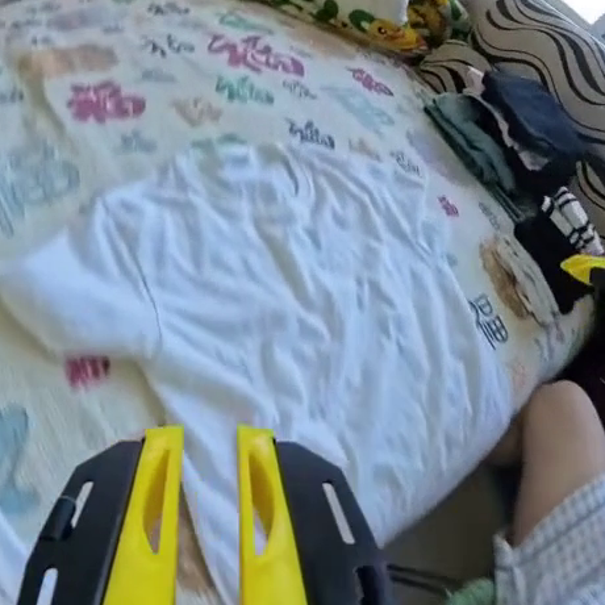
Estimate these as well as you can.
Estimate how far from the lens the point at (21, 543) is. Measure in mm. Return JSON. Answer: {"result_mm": 209}
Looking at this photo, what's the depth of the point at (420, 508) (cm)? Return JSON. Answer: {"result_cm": 44.3}
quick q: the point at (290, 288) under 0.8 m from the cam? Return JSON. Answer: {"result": true}
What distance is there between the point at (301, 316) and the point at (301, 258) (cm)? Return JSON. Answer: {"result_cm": 8.8}
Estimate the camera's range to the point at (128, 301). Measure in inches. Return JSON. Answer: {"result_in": 14.9}
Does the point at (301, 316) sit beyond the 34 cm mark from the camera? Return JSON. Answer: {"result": true}
